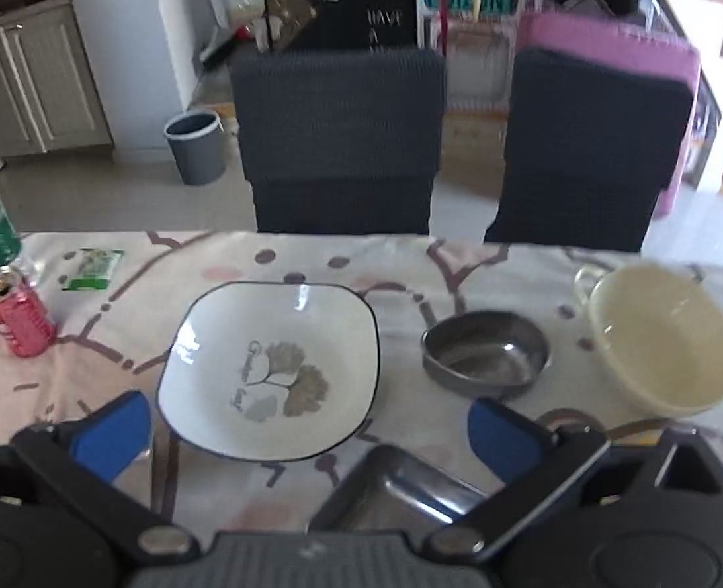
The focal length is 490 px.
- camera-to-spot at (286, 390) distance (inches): 17.0
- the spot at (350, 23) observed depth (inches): 70.4
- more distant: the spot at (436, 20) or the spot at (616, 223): spot at (436, 20)
